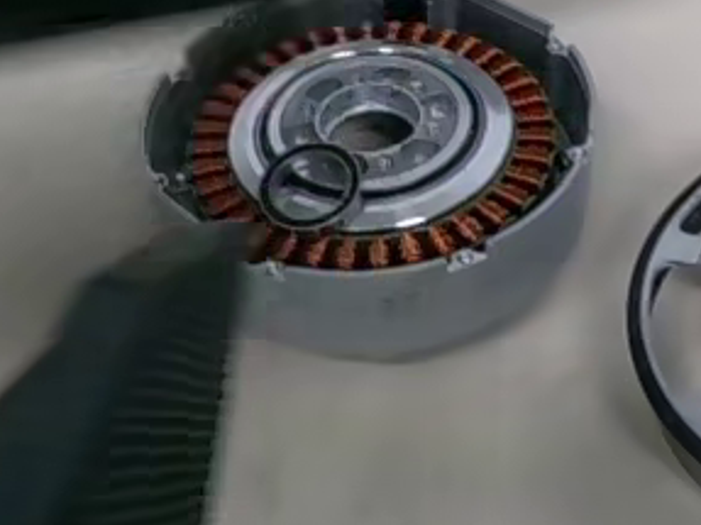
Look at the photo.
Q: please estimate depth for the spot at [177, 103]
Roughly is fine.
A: 20 centimeters
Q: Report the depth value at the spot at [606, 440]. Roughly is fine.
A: 17 centimeters
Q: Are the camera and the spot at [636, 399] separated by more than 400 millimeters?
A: no
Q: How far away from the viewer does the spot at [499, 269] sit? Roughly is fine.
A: 17 centimeters
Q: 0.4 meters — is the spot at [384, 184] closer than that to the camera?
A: yes
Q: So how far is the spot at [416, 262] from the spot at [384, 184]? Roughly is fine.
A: 2 centimeters
